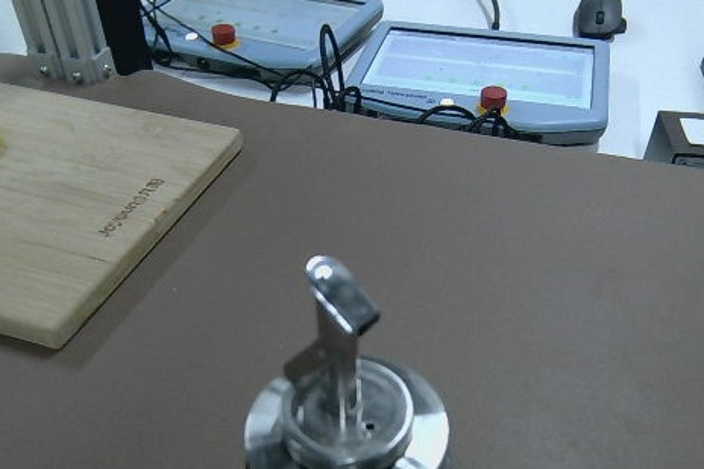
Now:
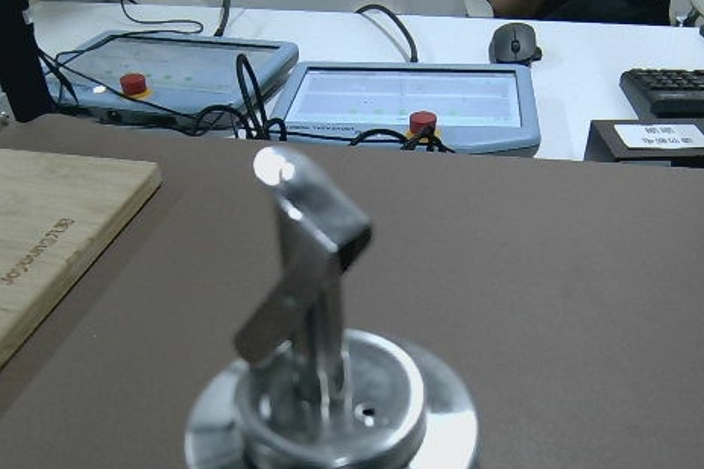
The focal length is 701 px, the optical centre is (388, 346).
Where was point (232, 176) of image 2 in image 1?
[305, 147]
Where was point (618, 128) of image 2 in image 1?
[684, 121]
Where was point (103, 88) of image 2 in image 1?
[195, 36]
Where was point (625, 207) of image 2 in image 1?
[669, 210]
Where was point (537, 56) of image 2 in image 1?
[622, 29]
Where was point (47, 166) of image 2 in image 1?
[143, 124]
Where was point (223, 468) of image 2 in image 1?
[268, 450]
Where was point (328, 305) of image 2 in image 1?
[347, 358]
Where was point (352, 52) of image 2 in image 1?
[436, 11]
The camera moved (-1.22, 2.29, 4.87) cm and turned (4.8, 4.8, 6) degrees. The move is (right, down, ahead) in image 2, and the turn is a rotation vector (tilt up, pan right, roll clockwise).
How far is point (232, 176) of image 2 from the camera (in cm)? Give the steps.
Match in image 1: (305, 147)
Lens distortion: small
With the camera's turn undone = (305, 147) rotated by (-4.8, -4.8, -6) degrees = (230, 219)
Shift in y = 219 - 176 = 43 px
Pixels from centre = 219 - 346 = -127 px
Depth = (focal length × move down - pixels from centre × move ahead) / shift = (701 × 2.29 - (-127) × 4.87) / 43 = (1605.29 - (-618.49)) / 43 = 2223.78 / 43 = 51.7 cm
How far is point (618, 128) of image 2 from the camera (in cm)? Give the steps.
Match in image 1: (684, 121)
Lens distortion: small
With the camera's turn undone = (684, 121) rotated by (-4.8, -4.8, -6) degrees = (590, 165)
Shift in y = 165 - 128 = 37 px
Pixels from centre = 165 - 346 = -181 px
Depth = (focal length × move down - pixels from centre × move ahead) / shift = (701 × 2.29 - (-181) × 4.87) / 37 = (1605.29 - (-881.47)) / 37 = 2486.76 / 37 = 67.2 cm
